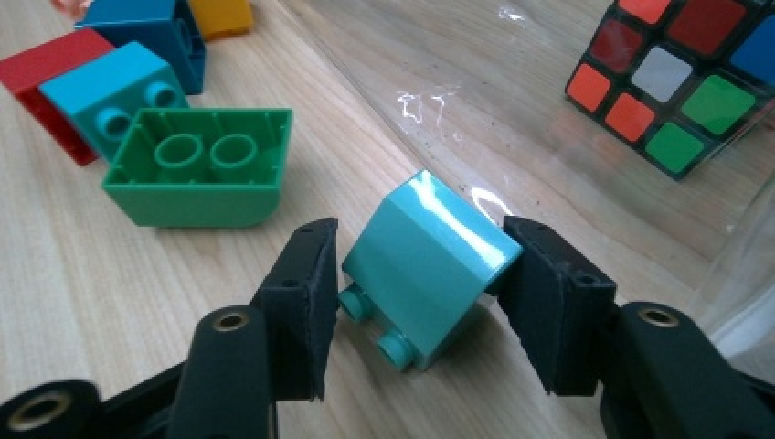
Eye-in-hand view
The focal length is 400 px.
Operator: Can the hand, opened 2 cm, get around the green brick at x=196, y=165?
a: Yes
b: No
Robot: b
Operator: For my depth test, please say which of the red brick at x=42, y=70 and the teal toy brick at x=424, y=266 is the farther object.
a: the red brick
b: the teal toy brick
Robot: a
